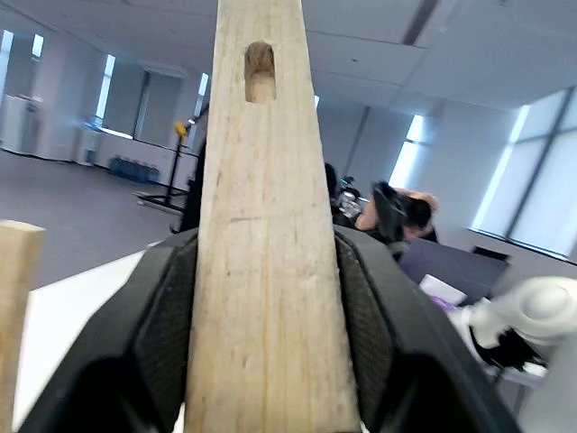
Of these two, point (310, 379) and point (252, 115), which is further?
point (252, 115)

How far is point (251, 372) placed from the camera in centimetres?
6.5

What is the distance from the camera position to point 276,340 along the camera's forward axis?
6.8 centimetres

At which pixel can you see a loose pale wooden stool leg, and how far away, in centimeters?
[261, 225], 8.0 centimeters

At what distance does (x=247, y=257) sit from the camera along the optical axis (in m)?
0.076

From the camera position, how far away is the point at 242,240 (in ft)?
0.257

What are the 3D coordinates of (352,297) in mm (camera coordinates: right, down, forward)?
(16, 17, 68)

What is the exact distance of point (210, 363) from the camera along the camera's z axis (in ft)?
0.217

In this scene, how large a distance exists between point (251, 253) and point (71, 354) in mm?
43

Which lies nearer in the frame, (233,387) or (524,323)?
(233,387)

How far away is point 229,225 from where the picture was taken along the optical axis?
0.263 ft

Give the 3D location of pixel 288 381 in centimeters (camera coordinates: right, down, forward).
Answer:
(0.0, 3.5, 6.4)

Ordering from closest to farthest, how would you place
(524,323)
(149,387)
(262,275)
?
1. (149,387)
2. (262,275)
3. (524,323)

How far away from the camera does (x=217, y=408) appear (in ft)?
0.205

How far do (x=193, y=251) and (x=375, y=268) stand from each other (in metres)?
0.049

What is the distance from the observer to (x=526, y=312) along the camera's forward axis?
1.009 ft

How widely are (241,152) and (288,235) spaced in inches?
1.31

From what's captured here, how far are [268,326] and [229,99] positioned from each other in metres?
0.078
